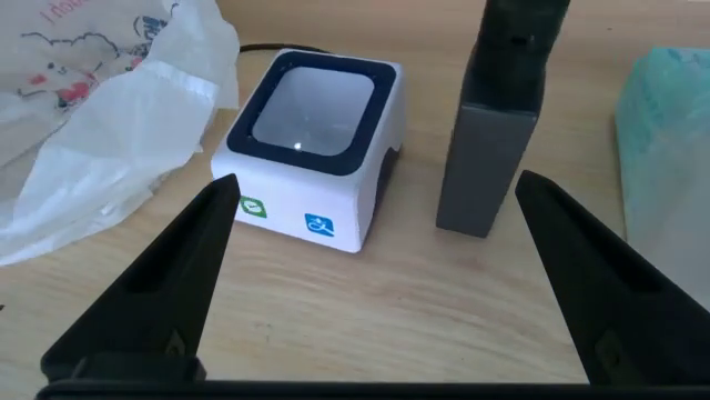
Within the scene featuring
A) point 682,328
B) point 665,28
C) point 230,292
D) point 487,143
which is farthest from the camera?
point 665,28

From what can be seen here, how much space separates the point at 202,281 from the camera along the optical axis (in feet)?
0.294

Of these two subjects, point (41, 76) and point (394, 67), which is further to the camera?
point (41, 76)

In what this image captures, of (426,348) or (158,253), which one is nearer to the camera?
(158,253)

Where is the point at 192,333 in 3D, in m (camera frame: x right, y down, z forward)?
(-0.037, 0.031, 0.084)

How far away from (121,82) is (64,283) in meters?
0.155

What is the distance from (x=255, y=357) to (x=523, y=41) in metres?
0.208

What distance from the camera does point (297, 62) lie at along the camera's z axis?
0.837 feet

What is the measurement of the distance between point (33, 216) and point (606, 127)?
1.323 ft

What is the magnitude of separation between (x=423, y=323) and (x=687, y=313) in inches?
6.00

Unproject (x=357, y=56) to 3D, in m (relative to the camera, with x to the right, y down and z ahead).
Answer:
(0.005, -0.152, 0.383)

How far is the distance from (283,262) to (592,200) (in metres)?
0.219

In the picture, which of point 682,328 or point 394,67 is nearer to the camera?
point 682,328

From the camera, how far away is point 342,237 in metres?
0.226

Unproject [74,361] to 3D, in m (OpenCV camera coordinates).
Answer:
(-0.047, 0.027, 0.062)

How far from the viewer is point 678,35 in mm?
362

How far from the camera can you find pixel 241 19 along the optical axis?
44.1 centimetres

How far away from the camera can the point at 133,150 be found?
0.633ft

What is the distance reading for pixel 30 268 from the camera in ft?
0.841

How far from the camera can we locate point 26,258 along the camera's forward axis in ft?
0.828

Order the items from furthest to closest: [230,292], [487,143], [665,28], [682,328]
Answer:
[665,28] > [230,292] > [487,143] > [682,328]

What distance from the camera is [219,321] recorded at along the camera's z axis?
222mm

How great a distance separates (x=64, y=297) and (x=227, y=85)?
17.9cm
